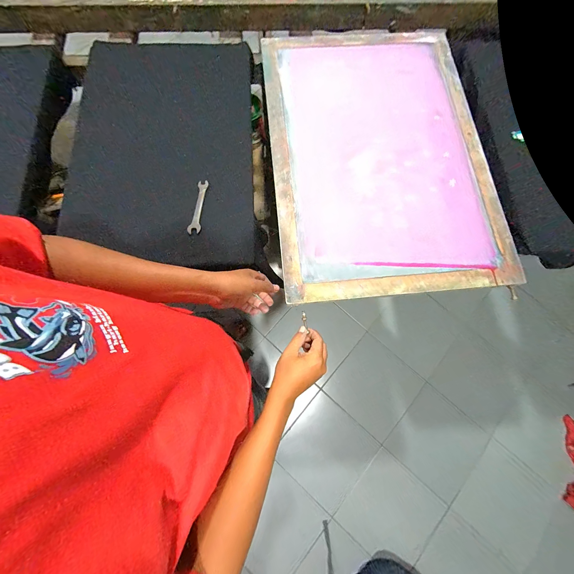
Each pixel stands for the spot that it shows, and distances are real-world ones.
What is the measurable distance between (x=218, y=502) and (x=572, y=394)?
206.2cm

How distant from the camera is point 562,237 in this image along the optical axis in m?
0.59

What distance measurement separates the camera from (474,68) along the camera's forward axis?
637 millimetres

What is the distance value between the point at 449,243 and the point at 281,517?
1.49 meters

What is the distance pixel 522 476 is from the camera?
4.520 ft

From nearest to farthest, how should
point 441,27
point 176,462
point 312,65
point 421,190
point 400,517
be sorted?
1. point 176,462
2. point 421,190
3. point 312,65
4. point 441,27
5. point 400,517

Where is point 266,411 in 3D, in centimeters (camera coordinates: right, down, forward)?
(-3.2, 19.7, 39.7)

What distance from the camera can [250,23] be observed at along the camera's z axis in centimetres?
65.9

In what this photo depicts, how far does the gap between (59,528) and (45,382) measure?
83 mm

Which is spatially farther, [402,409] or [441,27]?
[402,409]

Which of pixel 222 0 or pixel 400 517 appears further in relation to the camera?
pixel 400 517

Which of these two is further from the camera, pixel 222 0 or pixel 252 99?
pixel 252 99

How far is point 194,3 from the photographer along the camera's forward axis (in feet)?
2.05

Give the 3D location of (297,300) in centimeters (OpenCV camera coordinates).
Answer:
(1.9, 2.6, 47.0)

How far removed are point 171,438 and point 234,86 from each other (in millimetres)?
918

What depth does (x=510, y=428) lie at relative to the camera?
5.004ft

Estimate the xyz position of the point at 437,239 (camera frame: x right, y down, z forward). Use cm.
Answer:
(30.6, -9.7, 50.8)

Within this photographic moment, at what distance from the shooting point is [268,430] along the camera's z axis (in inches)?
15.20

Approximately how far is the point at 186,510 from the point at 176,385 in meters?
0.12

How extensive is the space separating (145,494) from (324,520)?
140.0 centimetres

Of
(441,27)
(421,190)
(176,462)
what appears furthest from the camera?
(441,27)

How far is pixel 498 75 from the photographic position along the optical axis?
61.2 centimetres

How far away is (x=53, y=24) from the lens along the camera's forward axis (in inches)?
24.92
